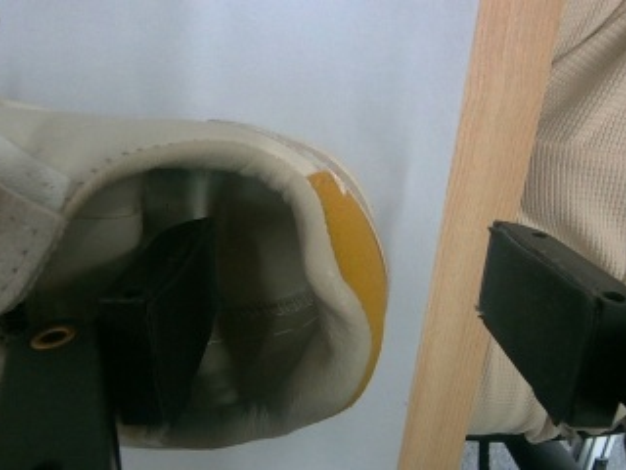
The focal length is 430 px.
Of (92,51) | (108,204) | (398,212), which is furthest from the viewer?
(398,212)

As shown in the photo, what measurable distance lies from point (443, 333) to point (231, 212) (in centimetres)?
11.3

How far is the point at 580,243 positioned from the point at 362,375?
20.3cm

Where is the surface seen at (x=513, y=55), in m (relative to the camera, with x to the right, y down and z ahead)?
(0.075, -0.067, 0.158)

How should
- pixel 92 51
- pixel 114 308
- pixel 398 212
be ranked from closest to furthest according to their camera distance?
pixel 114 308 < pixel 92 51 < pixel 398 212

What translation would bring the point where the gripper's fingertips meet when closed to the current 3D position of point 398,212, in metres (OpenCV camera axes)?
(0.018, -0.015, 0.023)

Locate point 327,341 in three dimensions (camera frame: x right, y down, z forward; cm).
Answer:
(0.3, 2.0, 7.8)

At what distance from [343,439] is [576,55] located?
0.220 meters

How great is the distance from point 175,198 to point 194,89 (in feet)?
0.132

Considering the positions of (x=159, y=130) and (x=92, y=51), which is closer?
(x=159, y=130)

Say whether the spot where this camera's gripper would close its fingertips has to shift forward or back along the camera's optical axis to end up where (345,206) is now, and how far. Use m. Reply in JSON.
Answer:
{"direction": "back", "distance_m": 0.035}

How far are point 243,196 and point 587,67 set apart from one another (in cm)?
21.1

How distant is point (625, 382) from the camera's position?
0.240 feet

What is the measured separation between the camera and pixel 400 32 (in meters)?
0.124

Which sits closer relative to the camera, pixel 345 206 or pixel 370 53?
pixel 345 206

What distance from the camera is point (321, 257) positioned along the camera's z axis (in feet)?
0.238

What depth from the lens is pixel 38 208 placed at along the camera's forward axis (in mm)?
64

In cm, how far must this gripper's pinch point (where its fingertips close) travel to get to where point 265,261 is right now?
2.6

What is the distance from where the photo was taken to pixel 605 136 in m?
0.217

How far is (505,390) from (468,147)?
0.538ft

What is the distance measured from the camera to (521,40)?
0.158 m

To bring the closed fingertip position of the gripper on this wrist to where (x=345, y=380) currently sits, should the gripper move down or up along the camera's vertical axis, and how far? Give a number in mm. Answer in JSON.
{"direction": "down", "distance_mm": 19}

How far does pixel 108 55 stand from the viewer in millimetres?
112

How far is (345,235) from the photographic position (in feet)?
0.251

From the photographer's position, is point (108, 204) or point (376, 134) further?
point (376, 134)

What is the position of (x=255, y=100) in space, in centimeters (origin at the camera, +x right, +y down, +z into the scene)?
(-1.6, -3.8, 12.1)

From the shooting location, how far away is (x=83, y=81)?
0.112 metres
